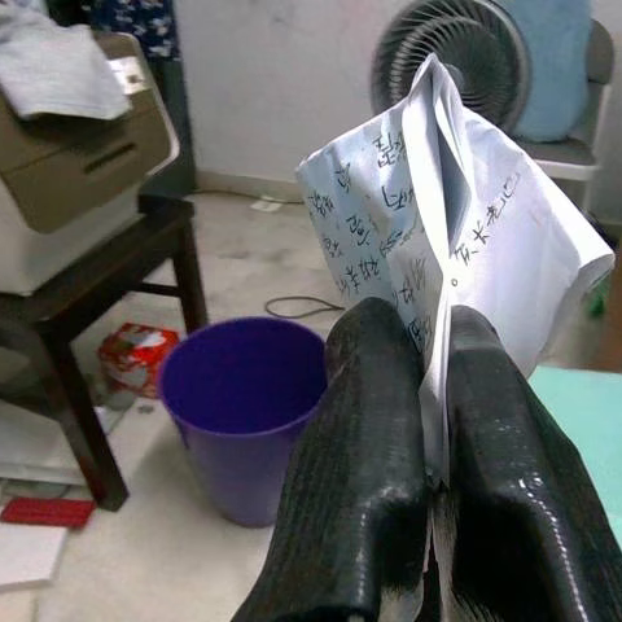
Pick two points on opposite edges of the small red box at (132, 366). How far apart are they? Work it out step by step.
Actual size ~ 14.1 cm
Endpoints: (127, 389), (143, 325)
Size in pixels = sqrt((143 - 127)**2 + (389 - 325)**2) = 66 px
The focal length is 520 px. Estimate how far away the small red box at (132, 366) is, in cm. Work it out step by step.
Depth = focal length * actual size / size in pixels = 520 * 14.1 / 66 = 111.1 cm
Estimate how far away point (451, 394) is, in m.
0.07
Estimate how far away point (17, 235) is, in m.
0.65
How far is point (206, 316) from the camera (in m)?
1.12
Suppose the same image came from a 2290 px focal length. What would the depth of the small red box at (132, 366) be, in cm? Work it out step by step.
Depth = focal length * actual size / size in pixels = 2290 * 14.1 / 66 = 489.2 cm
